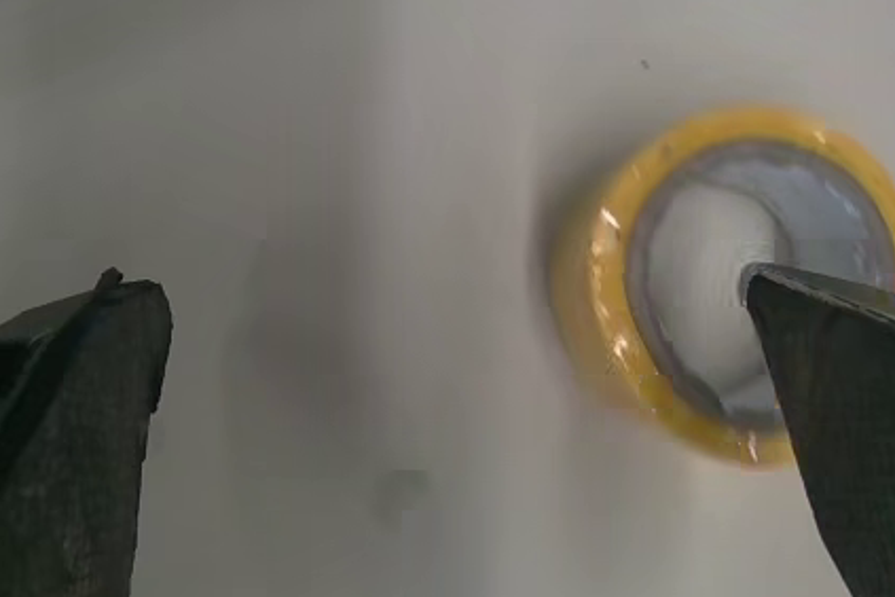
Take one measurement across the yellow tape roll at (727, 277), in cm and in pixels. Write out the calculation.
Actual span ≈ 5.1 cm
Endpoints: (626, 407), (840, 134)
Span in the image = √((840 − 626)² + (407 − 134)²) = 347 px
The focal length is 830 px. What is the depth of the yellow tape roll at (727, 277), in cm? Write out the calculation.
Distance from the camera = focal length × actual span ÷ span in the image = 830 × 5.1 ÷ 347 = 12.2 cm
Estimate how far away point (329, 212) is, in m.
0.126
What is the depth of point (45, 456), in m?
0.064
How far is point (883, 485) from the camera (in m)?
0.072
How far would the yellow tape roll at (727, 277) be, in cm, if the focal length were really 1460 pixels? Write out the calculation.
Distance from the camera = focal length × actual span ÷ span in the image = 1460 × 5.1 ÷ 347 = 21.5 cm
